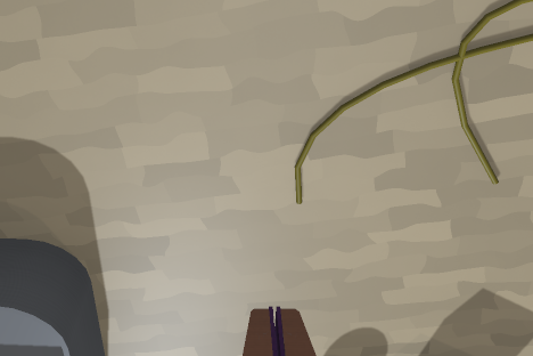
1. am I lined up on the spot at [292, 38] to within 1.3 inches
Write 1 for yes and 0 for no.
1
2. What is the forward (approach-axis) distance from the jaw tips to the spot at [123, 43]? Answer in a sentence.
The forward offset of the spot at [123, 43] from the gripper's fingertips along the tool axis is 13.1 centimeters.
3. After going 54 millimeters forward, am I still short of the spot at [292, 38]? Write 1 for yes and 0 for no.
1
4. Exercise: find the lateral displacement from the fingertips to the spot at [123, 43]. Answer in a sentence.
The TCP must translate sideways to align with the spot at [123, 43], by 5.7 centimeters left.
